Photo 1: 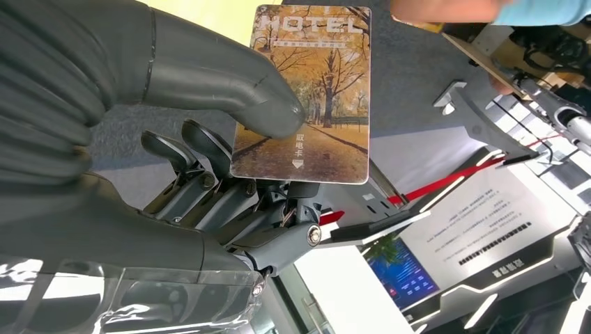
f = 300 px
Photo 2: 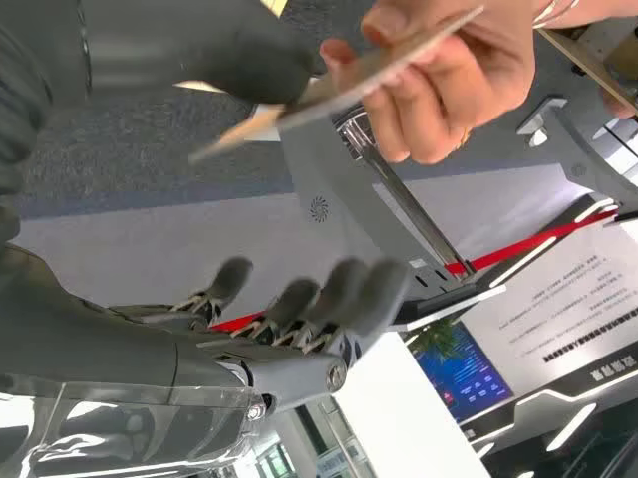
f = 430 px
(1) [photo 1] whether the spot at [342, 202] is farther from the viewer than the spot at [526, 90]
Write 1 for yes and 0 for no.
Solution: 0
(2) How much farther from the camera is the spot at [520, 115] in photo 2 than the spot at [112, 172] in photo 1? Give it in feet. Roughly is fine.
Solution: 4 ft
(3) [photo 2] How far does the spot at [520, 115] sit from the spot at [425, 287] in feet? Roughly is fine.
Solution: 7 ft
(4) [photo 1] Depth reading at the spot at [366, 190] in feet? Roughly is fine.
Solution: 4 ft
